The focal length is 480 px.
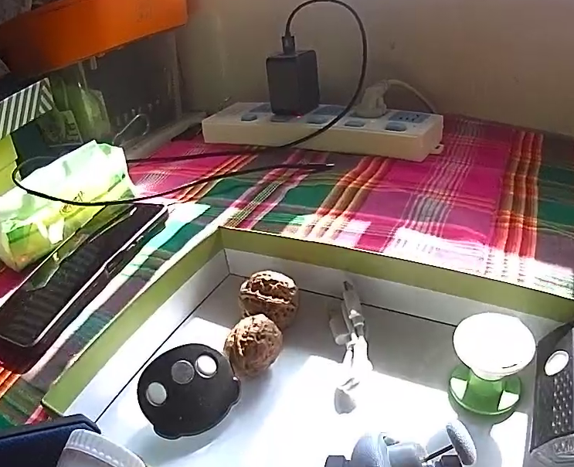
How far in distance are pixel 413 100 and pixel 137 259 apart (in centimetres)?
33.8

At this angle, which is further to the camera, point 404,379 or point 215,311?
point 215,311

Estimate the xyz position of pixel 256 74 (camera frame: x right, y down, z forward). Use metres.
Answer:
(-0.047, -0.215, 0.618)

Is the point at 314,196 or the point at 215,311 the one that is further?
the point at 314,196

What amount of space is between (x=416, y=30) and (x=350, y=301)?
38.9 centimetres

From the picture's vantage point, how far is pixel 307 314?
254mm

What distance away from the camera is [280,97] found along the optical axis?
0.490 metres

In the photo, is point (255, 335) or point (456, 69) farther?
point (456, 69)

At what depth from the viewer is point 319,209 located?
0.357 m

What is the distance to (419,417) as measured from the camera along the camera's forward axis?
18.6 centimetres

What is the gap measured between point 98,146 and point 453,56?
37.7 centimetres

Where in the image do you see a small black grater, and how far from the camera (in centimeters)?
(564, 397), 15.4 centimeters

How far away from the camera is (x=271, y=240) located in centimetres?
26.8

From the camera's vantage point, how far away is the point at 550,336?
7.53 inches

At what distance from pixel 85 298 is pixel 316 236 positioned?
163 mm

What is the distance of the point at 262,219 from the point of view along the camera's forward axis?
14.04 inches

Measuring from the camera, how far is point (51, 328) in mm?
275

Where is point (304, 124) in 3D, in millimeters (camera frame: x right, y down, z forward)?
(14, -110, 470)

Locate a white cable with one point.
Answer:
[351, 342]
